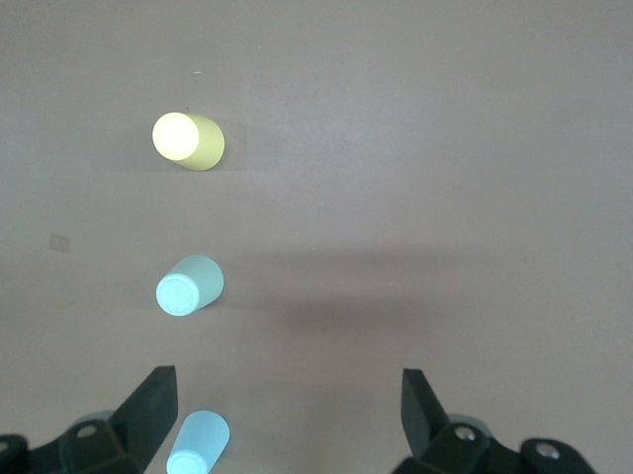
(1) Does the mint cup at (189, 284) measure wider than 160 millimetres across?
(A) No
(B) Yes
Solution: (A)
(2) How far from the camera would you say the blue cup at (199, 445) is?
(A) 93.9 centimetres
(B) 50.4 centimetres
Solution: (B)
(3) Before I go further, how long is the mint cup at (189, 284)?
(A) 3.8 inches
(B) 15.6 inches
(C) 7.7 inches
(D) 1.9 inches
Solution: (A)
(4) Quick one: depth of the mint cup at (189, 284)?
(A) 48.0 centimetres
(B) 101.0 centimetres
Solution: (A)
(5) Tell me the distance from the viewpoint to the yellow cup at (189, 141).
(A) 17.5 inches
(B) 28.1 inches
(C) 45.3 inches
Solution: (A)
